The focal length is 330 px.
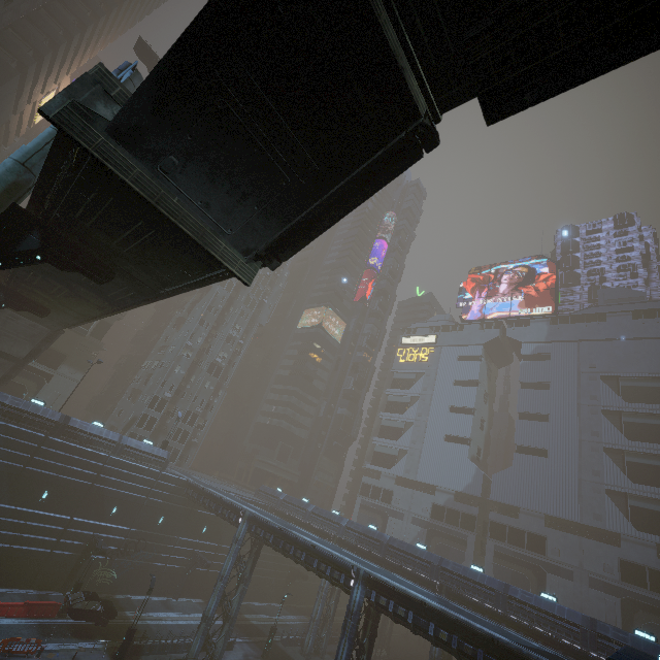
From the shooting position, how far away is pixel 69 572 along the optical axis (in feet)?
104

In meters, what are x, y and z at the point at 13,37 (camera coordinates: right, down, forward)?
(-40.59, -37.54, 42.38)

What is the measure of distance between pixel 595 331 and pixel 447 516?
139 feet

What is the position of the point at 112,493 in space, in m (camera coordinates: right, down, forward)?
(-22.82, 17.18, 34.69)

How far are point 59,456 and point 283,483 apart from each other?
4619 cm

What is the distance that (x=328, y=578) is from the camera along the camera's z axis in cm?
2408

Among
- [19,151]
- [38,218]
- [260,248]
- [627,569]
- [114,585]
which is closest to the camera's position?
[260,248]

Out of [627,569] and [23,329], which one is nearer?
[23,329]

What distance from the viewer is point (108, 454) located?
35.0 meters

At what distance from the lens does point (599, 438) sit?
5091cm

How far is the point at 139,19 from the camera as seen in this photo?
6450cm

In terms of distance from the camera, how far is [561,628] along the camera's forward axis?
25.7 meters

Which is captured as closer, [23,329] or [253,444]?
[23,329]

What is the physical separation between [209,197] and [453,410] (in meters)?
68.7

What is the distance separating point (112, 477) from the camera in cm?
3488

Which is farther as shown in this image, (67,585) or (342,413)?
(342,413)

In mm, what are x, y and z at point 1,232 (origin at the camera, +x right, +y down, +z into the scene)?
(-10497, -3115, 10547)

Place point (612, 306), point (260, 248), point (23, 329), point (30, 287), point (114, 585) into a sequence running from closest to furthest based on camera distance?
point (260, 248), point (30, 287), point (23, 329), point (114, 585), point (612, 306)

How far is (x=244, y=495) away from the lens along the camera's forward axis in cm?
4744

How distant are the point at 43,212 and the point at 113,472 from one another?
32709mm

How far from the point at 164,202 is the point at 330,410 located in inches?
2921

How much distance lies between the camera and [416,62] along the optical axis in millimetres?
7355

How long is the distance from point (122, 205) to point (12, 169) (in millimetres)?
4564
